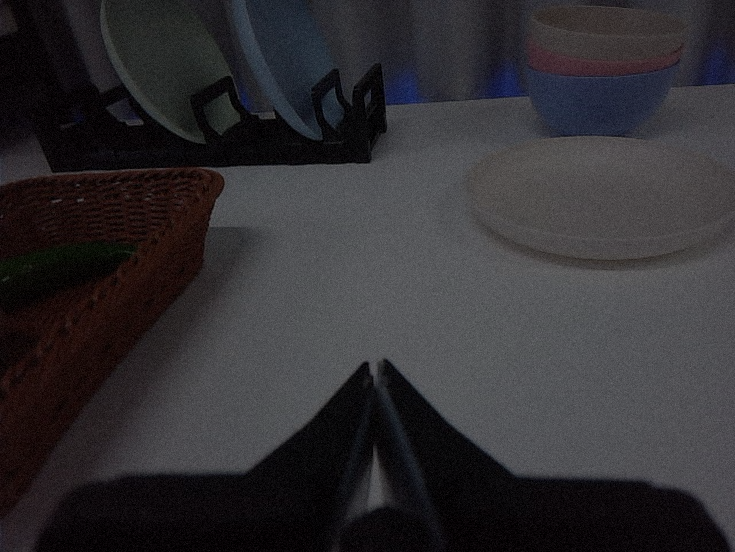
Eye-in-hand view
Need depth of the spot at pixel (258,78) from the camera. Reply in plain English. Maybe 51.0 cm.
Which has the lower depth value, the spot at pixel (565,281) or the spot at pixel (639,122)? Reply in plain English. The spot at pixel (565,281) is nearer.
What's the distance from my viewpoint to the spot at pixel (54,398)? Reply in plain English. Depth: 25.6 cm.
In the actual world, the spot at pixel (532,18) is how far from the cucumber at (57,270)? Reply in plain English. Roughly 49.2 cm in a straight line.
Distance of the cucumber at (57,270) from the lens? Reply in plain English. Approximately 35.8 cm.
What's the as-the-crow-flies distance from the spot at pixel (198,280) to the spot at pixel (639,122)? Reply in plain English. Estimated: 45.8 cm.
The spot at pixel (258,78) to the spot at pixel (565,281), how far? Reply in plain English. About 35.2 cm apart.
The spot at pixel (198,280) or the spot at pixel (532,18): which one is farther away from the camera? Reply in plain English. The spot at pixel (532,18) is more distant.
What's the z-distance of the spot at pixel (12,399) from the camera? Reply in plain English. The depth is 21.7 cm.
